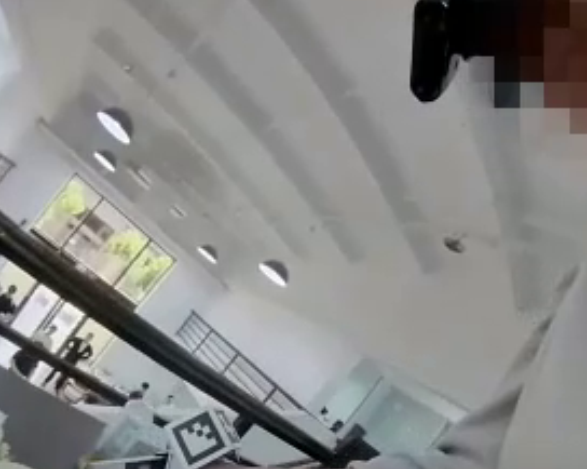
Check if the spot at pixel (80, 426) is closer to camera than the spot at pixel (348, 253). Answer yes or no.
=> Yes.
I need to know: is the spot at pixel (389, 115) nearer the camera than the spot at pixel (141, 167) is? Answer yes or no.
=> Yes.
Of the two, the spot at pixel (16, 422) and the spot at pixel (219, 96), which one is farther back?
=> The spot at pixel (219, 96) is further.
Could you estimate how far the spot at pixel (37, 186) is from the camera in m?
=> Depth: 5.66 m.
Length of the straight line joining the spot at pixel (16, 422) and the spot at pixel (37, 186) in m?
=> Roughly 7.19 m in a straight line.
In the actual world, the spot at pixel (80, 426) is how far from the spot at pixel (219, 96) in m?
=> Around 4.44 m, point to point.
